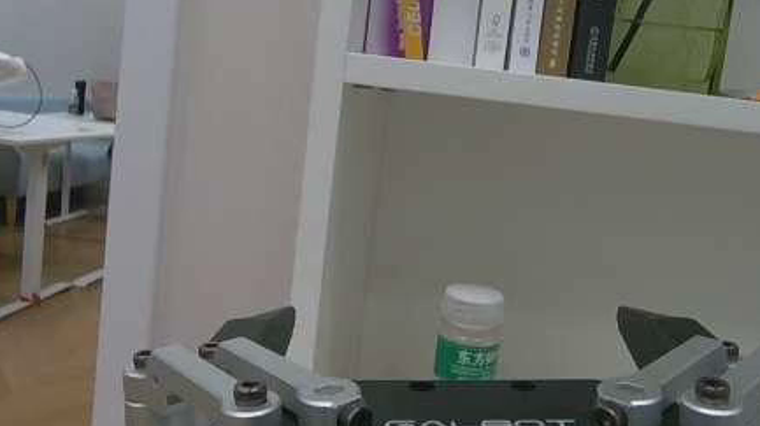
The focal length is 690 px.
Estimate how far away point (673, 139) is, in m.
0.634
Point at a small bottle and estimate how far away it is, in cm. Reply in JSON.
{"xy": [473, 311], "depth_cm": 43.6}
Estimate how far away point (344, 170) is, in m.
0.454
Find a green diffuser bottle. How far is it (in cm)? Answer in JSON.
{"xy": [671, 42], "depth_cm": 50.5}
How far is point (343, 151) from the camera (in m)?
0.436
